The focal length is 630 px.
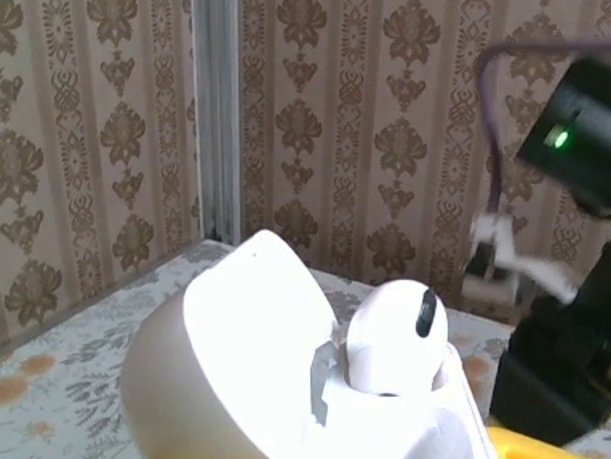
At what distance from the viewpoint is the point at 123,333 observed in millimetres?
656

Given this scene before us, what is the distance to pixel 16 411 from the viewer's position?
1.800 ft

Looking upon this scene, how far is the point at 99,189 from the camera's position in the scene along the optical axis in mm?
728

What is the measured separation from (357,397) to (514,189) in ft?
2.144

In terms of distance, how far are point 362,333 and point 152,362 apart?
26mm

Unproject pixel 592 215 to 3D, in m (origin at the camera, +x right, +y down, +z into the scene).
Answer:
(0.154, -0.008, 0.318)

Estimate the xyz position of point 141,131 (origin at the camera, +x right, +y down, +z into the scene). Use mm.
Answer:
(-191, -115, 763)

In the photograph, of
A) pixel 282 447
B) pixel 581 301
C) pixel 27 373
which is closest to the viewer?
pixel 282 447

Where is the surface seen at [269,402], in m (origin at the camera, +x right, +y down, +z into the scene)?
(-0.004, 0.018, 0.066)

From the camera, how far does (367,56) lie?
72.3 centimetres

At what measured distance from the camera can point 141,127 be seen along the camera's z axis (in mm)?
761

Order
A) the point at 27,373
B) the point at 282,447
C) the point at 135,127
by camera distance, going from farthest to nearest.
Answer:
1. the point at 135,127
2. the point at 27,373
3. the point at 282,447

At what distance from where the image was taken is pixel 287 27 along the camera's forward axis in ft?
2.505

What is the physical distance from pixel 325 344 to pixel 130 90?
702 millimetres

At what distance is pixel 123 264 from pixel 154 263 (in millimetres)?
43

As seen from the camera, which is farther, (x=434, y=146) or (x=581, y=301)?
(x=434, y=146)

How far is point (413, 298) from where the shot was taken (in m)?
0.085

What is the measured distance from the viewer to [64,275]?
0.714 m

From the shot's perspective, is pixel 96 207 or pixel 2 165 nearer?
pixel 2 165

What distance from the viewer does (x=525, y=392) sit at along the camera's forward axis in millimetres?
314

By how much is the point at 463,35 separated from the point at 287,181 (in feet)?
1.004

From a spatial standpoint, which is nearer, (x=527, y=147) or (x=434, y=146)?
(x=527, y=147)
